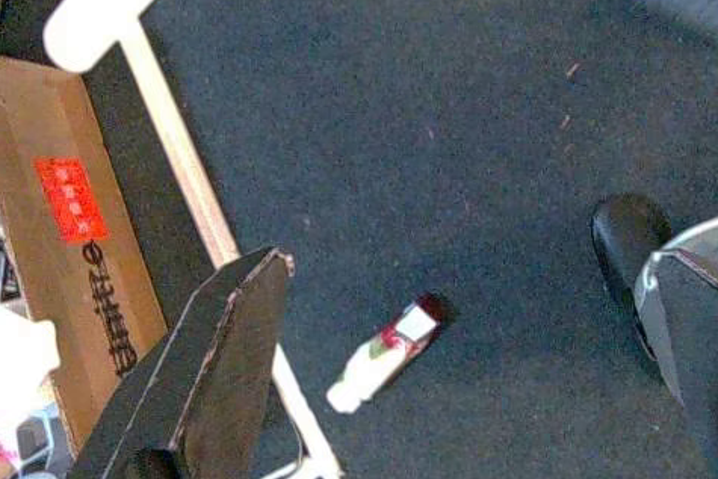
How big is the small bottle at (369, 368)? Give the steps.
True span ≈ 16.4 cm
Edge pixels: (331, 405), (439, 301)
Apparent span = sqrt((439 - 331)^2 + (405 - 301)^2) = 150 px
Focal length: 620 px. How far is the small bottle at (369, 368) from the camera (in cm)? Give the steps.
Distance from the camera = focal length * true span / apparent span = 620 * 16.4 / 150 = 67.8 cm
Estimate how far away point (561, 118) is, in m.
0.636
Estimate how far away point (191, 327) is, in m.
0.081
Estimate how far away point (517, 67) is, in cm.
64.8
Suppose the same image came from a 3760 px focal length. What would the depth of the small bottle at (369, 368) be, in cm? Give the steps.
Distance from the camera = focal length * true span / apparent span = 3760 * 16.4 / 150 = 411.1 cm
